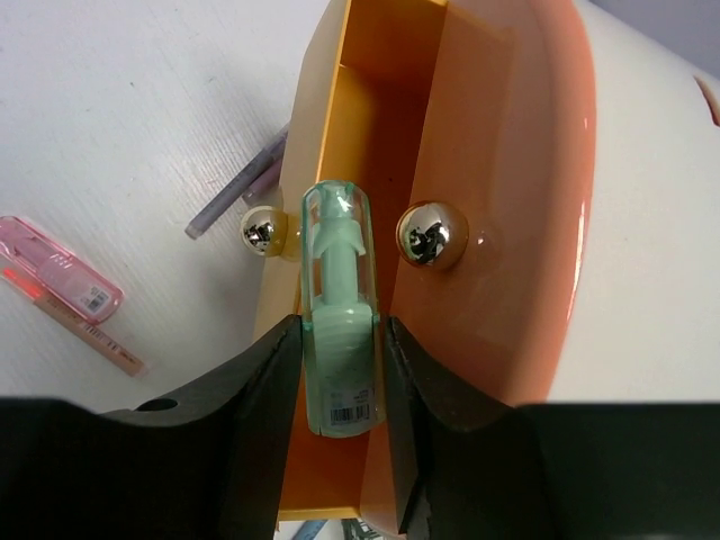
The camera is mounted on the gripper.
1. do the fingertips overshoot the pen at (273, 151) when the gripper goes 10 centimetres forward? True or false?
false
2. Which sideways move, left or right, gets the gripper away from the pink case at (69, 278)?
right
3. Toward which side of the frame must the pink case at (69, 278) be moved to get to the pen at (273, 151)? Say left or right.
right
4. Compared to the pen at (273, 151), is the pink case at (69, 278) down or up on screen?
down
